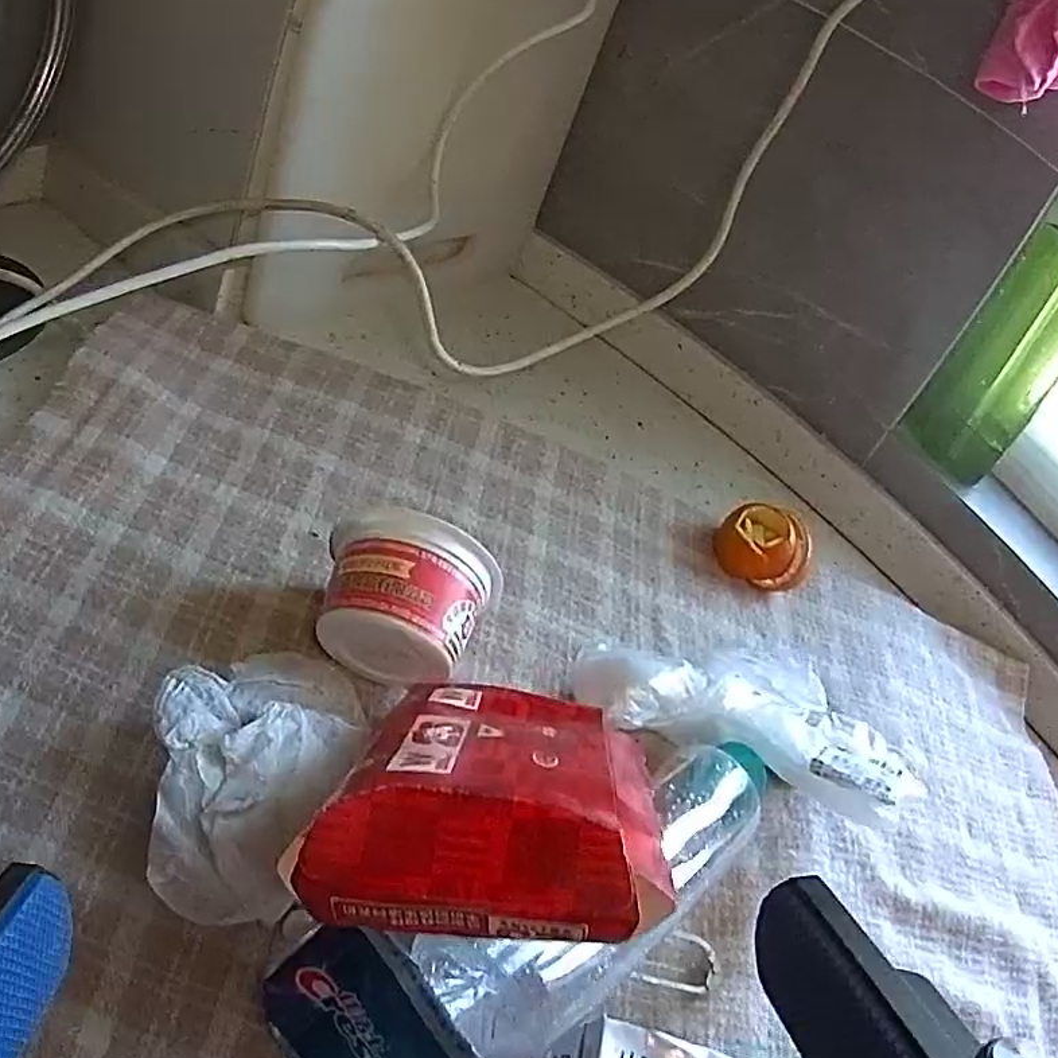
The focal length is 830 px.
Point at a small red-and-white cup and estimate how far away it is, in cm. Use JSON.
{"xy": [409, 595], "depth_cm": 30.5}
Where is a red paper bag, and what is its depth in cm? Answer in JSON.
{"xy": [483, 831], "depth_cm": 19.8}
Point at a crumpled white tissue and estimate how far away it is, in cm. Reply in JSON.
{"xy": [228, 777], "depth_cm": 27.0}
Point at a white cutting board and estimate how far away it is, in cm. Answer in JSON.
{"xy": [403, 63], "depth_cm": 38.4}
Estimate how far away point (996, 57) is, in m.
0.28
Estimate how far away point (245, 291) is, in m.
0.46
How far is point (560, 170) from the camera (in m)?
0.57
